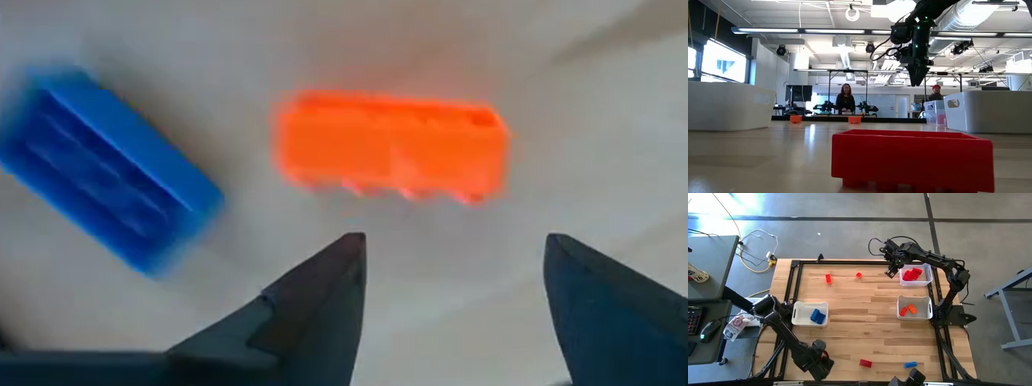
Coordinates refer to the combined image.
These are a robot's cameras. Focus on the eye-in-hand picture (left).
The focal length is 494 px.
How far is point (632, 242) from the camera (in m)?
0.18
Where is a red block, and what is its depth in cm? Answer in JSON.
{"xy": [392, 146], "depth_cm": 13.3}
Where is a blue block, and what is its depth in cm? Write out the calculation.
Pixel: (98, 172)
Endpoints: (67, 216), (142, 116)
Span in the image = sqrt((142 - 67)**2 + (216 - 116)**2) = 125 px
True span ~ 3.8 cm
Depth = focal length * true span / span in the image = 494 * 3.8 / 125 = 15.0 cm
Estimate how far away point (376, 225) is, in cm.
17.6
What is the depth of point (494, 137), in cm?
13.3
